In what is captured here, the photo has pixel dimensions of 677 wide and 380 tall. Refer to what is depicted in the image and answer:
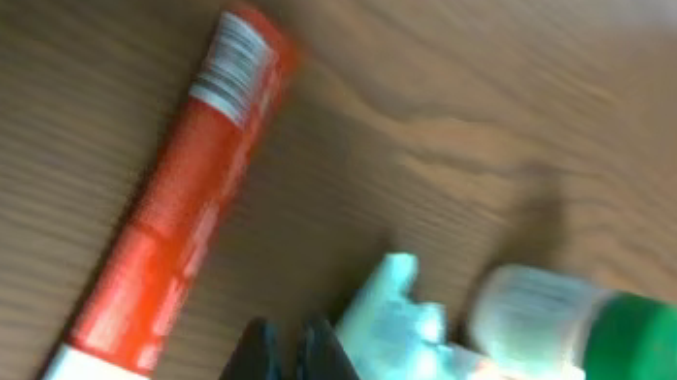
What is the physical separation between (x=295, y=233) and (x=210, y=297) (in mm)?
43

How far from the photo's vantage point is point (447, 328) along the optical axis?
1.090ft

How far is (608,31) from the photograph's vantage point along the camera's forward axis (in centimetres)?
42.6

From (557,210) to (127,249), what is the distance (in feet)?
0.952

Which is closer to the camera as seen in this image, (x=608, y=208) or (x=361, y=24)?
(x=361, y=24)

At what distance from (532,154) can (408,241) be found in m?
0.117

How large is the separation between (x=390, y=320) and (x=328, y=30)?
0.391 feet

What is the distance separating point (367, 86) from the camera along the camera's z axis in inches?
10.53

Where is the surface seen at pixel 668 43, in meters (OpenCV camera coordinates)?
(0.252, -0.114, 0.501)

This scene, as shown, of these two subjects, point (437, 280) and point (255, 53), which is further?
point (437, 280)

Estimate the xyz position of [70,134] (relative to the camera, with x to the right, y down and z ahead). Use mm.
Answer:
(-79, -16, 179)

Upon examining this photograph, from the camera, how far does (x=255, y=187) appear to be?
9.11 inches

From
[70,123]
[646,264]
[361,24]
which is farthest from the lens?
[646,264]

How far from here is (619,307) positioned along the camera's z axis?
0.306 m

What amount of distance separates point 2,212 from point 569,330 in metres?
0.249

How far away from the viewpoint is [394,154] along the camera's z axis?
0.937 feet

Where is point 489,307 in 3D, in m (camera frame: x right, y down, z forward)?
(0.076, 0.059, 0.336)

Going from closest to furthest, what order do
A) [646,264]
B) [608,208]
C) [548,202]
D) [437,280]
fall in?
1. [437,280]
2. [548,202]
3. [608,208]
4. [646,264]

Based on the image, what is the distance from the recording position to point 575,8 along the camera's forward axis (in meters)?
0.390

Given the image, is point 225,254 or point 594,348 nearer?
point 225,254

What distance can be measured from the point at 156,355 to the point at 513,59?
0.243 metres

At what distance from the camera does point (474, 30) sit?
318 mm

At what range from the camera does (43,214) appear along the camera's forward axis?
0.176m
